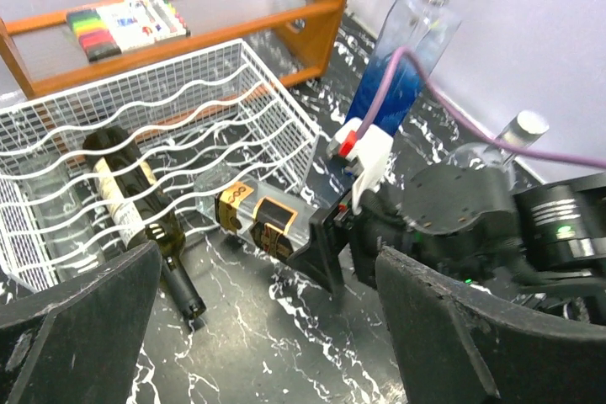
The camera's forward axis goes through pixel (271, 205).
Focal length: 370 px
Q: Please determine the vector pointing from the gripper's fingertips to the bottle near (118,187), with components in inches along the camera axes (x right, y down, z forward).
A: (-7.6, -1.6, 12.4)
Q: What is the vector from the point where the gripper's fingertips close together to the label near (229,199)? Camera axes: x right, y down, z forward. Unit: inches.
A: (-2.0, -1.0, 12.1)
